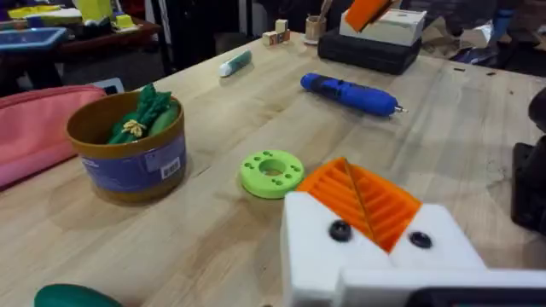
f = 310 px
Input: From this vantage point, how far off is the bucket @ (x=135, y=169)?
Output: I'd say 35.8 cm.
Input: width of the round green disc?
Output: Probably around 8.4 cm.
